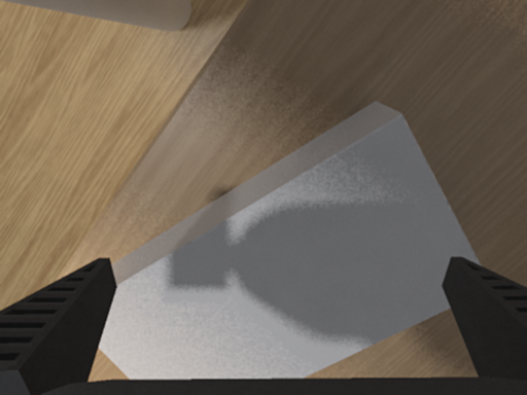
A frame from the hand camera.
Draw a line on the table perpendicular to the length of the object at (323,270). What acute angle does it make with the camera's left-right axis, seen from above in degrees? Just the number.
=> 55
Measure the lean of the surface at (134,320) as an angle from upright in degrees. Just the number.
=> 90
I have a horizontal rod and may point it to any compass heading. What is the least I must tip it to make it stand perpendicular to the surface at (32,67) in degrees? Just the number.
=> 90
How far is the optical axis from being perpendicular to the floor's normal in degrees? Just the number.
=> 69
